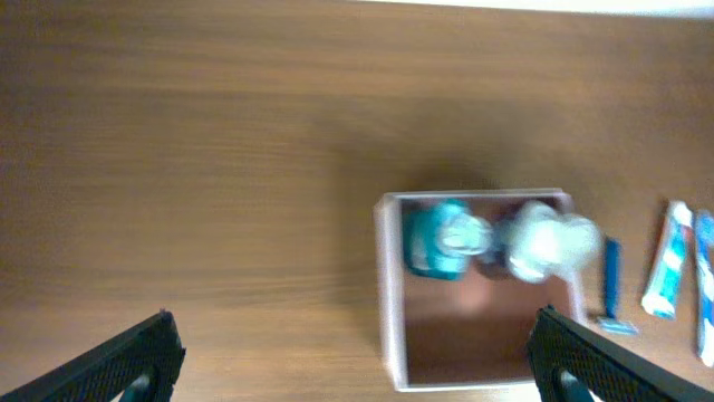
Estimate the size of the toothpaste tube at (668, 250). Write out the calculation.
Real size: about 15.5 cm
Endpoints: (656, 315), (679, 201)
Apparent size = sqrt((679 - 656)^2 + (315 - 201)^2) = 116 px
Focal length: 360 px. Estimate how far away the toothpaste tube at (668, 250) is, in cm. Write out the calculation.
Depth = focal length * real size / apparent size = 360 * 15.5 / 116 = 48.1 cm
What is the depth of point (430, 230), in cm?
33.5
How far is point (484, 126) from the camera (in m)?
0.491
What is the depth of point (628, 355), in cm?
6.8
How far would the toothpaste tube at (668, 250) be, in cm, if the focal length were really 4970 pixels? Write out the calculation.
Depth = focal length * real size / apparent size = 4970 * 15.5 / 116 = 664.1 cm
